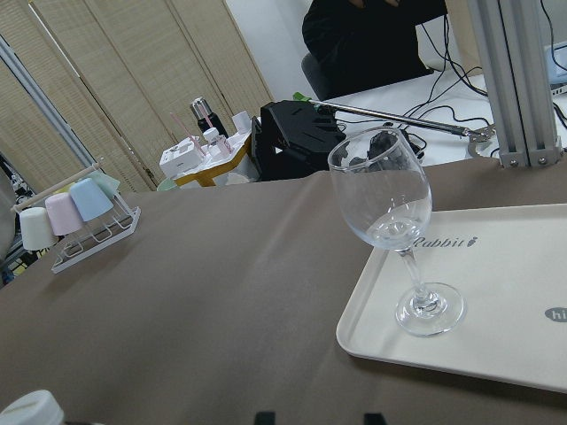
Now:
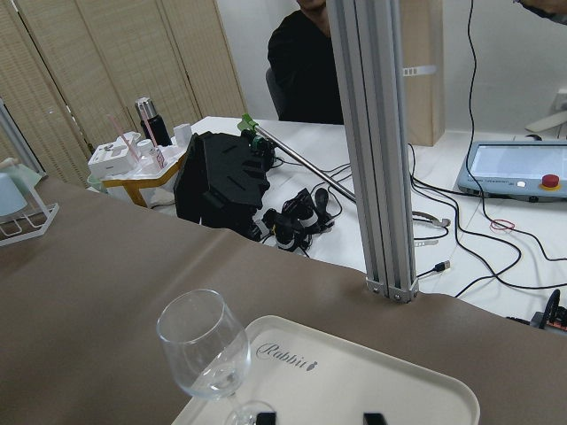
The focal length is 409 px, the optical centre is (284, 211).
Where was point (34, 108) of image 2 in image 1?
[93, 143]
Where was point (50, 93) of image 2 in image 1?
[105, 127]
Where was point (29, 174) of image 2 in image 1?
[110, 180]
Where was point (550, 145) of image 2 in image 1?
out of view
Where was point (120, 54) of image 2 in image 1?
[159, 84]
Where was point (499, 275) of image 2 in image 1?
out of view
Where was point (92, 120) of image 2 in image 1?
[145, 148]
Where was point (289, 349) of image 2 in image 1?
[437, 236]
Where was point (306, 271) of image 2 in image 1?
hidden
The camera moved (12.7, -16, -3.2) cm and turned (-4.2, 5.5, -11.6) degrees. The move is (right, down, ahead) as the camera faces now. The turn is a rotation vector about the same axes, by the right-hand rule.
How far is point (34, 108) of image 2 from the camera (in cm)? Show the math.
Match in image 1: (93, 143)
Lens distortion: small
Corrected for the turn = (93, 143) rotated by (4.2, -5.5, 11.6) degrees = (61, 64)
Parallax in y = 64 - 108 = -44 px
Pixels from centre = 64 - 211 = -147 px
Depth = (focal length × move down - pixels from centre × move ahead) / parallax = (409 × (-16) - (-147) × (-3.2)) / (-44) = (-6544 - 470.4) / (-44) = -7014.4 / (-44) = 159.4 cm
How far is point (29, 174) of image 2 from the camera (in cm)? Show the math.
Match in image 1: (110, 180)
Lens distortion: small
Corrected for the turn = (110, 180) rotated by (4.2, -5.5, 11.6) degrees = (73, 107)
Parallax in y = 107 - 174 = -67 px
Pixels from centre = 107 - 211 = -104 px
Depth = (focal length × move down - pixels from centre × move ahead) / parallax = (409 × (-16) - (-104) × (-3.2)) / (-67) = (-6544 - 332.8) / (-67) = -6876.8 / (-67) = 102.6 cm
